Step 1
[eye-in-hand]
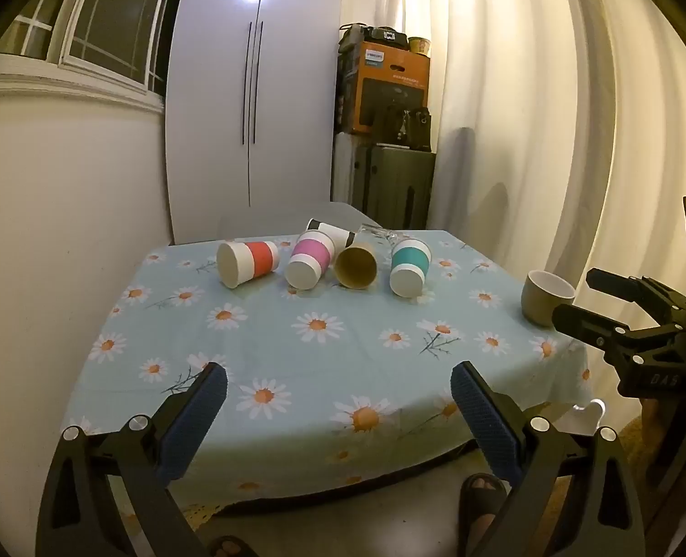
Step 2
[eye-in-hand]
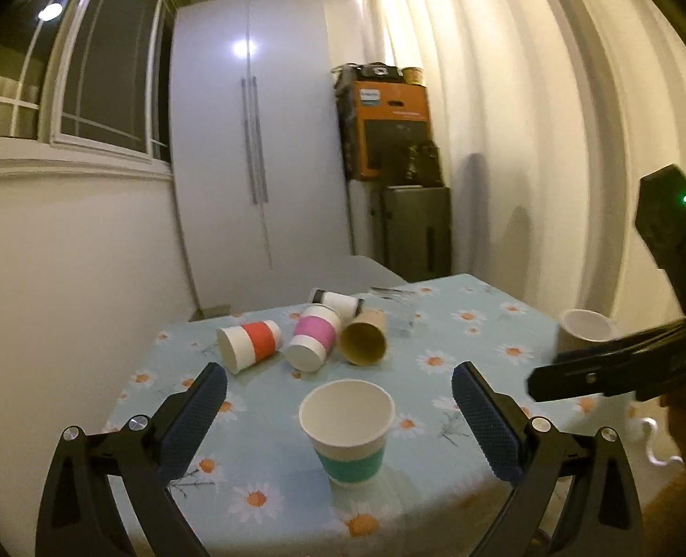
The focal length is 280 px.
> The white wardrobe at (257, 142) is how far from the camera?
1419 mm
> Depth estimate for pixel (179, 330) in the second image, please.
551 mm
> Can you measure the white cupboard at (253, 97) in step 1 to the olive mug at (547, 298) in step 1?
1628 mm
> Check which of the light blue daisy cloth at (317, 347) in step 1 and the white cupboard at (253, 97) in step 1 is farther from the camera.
The white cupboard
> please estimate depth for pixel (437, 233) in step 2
1269 mm
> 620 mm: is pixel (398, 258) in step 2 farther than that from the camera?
Yes
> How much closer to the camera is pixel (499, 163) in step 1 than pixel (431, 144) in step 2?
260 mm
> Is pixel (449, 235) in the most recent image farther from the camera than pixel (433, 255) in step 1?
Yes
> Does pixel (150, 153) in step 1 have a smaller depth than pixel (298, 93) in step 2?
Yes
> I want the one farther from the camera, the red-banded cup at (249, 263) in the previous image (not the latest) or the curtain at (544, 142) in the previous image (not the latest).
The curtain
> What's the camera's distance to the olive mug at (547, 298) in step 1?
356 mm
